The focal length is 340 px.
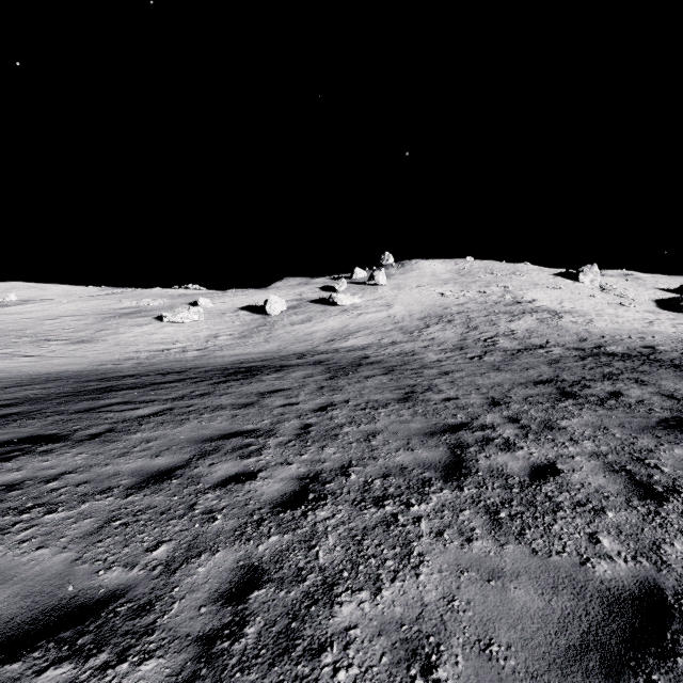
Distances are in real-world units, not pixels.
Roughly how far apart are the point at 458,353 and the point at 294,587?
53.2 ft

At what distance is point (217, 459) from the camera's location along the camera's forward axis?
5336mm

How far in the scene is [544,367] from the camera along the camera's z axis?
41.7 feet

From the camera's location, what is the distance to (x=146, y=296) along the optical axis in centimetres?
4816

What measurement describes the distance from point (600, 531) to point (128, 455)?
21.2 ft

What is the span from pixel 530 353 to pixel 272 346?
55.4ft

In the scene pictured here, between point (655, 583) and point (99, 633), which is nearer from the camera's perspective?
point (99, 633)

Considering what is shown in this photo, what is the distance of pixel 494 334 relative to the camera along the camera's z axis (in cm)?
2336

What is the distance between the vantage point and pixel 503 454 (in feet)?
17.0

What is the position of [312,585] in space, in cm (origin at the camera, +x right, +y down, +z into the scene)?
(-23, 194, 272)

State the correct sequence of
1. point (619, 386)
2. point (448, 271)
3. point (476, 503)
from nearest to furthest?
1. point (476, 503)
2. point (619, 386)
3. point (448, 271)

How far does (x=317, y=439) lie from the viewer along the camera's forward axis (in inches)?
241

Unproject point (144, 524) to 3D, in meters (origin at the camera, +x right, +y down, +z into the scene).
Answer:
(-2.10, 1.95, 3.64)

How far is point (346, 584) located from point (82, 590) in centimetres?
211

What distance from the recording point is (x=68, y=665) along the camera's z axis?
213 cm

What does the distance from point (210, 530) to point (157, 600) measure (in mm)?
874

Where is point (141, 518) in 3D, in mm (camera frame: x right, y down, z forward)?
(-2204, 1946, 3762)

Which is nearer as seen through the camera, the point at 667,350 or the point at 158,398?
the point at 158,398

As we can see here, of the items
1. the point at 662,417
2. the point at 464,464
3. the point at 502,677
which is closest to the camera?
the point at 502,677

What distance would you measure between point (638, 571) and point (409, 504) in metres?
1.98

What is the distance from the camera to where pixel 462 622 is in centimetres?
235

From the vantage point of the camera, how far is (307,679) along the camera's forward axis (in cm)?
201
